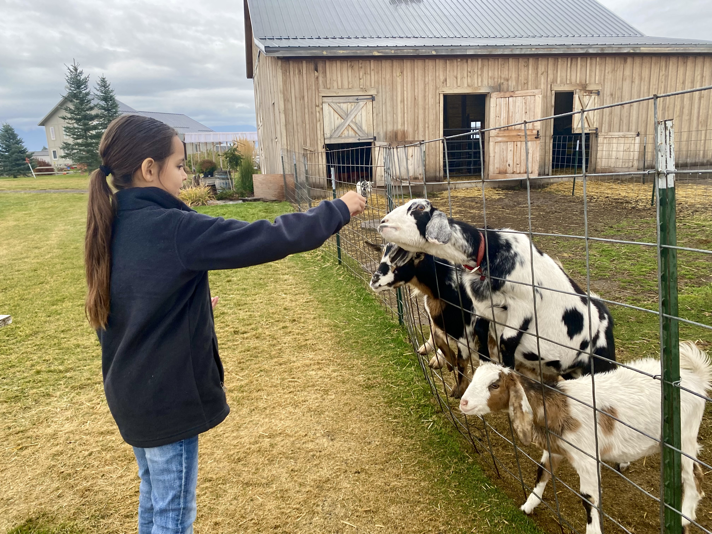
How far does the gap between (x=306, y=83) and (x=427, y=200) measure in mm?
10398

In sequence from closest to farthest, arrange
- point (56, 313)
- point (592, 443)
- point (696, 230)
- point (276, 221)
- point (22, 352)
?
point (276, 221) < point (592, 443) < point (22, 352) < point (56, 313) < point (696, 230)

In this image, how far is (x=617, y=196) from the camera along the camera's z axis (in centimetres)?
1153

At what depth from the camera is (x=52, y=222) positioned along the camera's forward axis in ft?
41.3

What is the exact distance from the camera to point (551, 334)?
292cm

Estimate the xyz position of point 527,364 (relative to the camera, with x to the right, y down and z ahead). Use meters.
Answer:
(1.10, 0.62, 3.12)

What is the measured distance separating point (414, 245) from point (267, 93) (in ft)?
45.0

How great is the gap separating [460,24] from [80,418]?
14.5 m

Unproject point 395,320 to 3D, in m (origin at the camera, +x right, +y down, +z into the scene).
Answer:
(0.43, 0.57, 5.23)

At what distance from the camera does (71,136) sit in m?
34.6

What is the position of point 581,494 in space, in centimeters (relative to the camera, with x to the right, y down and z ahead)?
(112, 113, 243)

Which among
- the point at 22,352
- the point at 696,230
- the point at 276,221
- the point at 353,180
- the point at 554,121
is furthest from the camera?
the point at 554,121

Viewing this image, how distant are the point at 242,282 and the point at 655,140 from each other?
6107 millimetres

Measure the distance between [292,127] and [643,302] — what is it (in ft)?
31.2

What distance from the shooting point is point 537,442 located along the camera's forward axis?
2.41 meters

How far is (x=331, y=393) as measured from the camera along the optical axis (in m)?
3.82

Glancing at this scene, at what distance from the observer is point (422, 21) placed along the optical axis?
14352 millimetres

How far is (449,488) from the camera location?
2.75m

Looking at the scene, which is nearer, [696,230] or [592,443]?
[592,443]

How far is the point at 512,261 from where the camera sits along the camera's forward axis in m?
2.84

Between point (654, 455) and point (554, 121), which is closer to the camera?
point (654, 455)

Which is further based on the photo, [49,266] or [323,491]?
[49,266]

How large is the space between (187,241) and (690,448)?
236 centimetres
